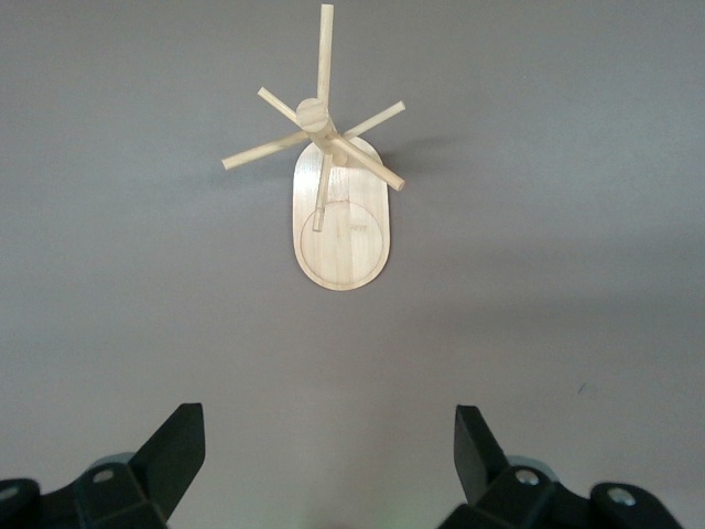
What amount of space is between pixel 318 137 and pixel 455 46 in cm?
34.8

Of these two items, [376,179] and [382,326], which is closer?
[376,179]

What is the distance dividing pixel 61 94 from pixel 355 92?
41.8 centimetres

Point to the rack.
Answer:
(335, 198)

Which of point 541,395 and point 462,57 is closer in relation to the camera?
point 462,57

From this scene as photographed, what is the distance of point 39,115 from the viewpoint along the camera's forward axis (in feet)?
1.985

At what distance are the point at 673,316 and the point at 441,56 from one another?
0.503 metres

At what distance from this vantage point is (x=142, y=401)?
66.6 cm

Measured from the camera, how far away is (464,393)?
2.125ft

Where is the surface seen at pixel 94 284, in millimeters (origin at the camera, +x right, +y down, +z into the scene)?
(-396, 24, 640)

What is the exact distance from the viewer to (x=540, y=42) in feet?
1.876

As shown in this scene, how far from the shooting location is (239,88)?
59.3 cm

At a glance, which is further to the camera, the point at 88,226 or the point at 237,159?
the point at 88,226

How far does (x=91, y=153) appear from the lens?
0.611 meters

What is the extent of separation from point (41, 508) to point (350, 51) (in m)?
0.602

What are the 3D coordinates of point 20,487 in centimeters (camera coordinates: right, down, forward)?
(-7.8, 5.1, 9.8)

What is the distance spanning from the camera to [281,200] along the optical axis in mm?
614

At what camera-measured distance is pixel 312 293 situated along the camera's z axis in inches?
24.91
